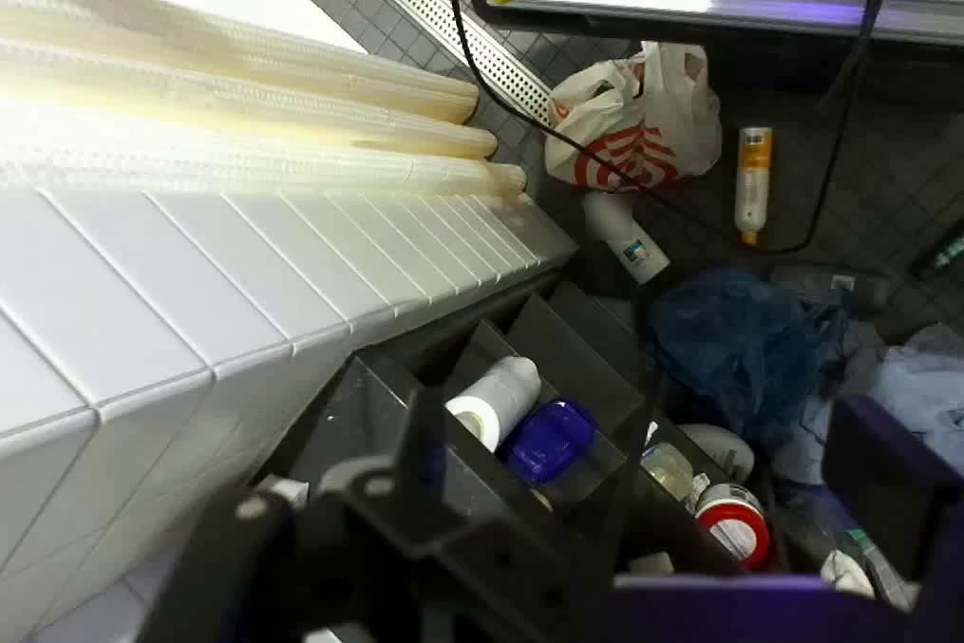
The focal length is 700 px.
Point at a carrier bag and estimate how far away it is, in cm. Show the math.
Pixel: (633, 124)
Opposite edges: (557, 132), (718, 99)
Apparent size = sqrt((718 - 557)^2 + (132 - 99)^2) = 164 px
True size: about 26.7 cm
Depth = focal length * true size / apparent size = 700 * 26.7 / 164 = 114.0 cm
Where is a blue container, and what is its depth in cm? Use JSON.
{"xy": [551, 441], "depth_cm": 82.0}
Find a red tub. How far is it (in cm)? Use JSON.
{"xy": [736, 528], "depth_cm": 95.1}
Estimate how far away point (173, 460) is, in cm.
43.9
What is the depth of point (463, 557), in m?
0.09
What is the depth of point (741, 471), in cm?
120.5
